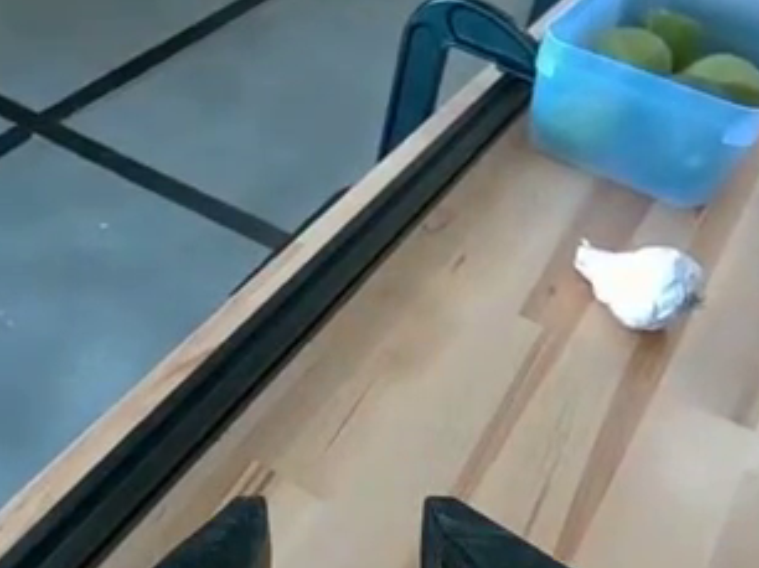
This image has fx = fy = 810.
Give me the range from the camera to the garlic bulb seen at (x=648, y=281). 14.3 inches.
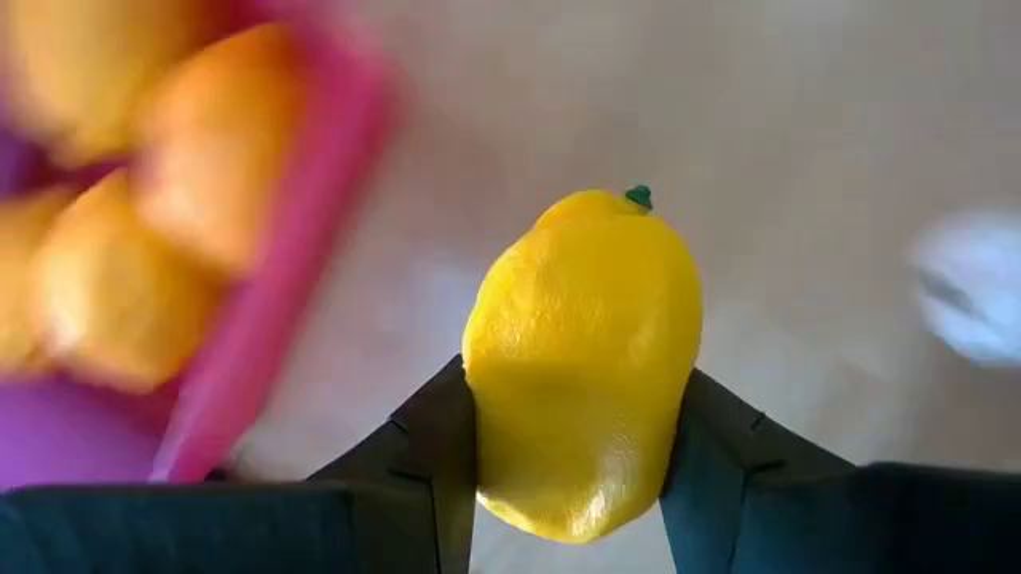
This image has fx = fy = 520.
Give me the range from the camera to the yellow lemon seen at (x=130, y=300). 6.3 inches.
